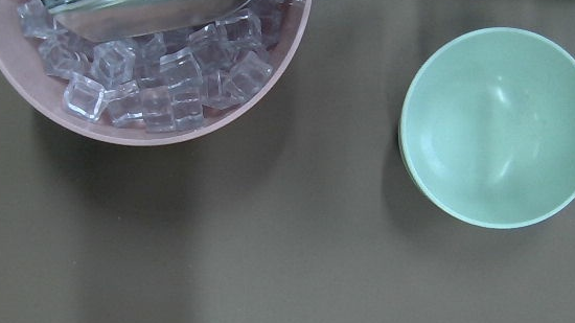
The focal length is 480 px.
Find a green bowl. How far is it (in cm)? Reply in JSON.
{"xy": [492, 129], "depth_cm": 37.7}
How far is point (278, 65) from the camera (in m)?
0.295
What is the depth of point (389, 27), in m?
0.385
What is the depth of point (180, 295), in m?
0.383
